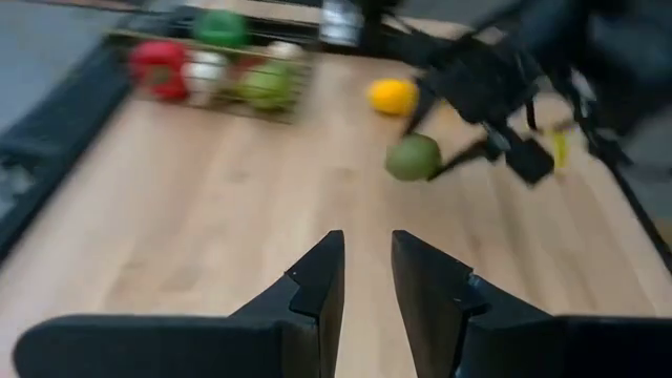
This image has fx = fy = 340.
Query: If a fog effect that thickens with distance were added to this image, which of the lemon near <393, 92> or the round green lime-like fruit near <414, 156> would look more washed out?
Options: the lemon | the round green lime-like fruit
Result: the lemon
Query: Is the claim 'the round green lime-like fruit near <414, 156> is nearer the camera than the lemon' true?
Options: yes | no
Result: yes
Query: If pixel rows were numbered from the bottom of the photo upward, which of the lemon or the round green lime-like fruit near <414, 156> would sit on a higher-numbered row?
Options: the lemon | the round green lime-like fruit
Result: the lemon
